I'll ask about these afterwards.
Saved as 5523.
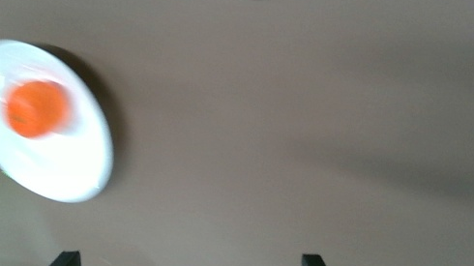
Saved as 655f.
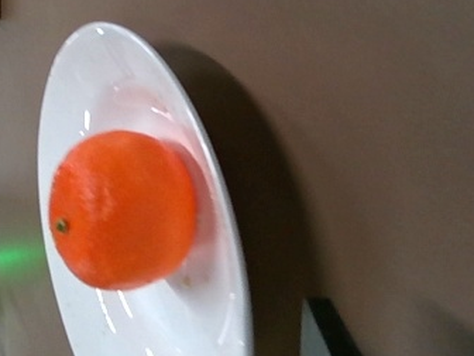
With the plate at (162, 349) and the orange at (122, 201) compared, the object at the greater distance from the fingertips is the plate.
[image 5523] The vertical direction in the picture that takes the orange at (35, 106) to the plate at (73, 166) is down.
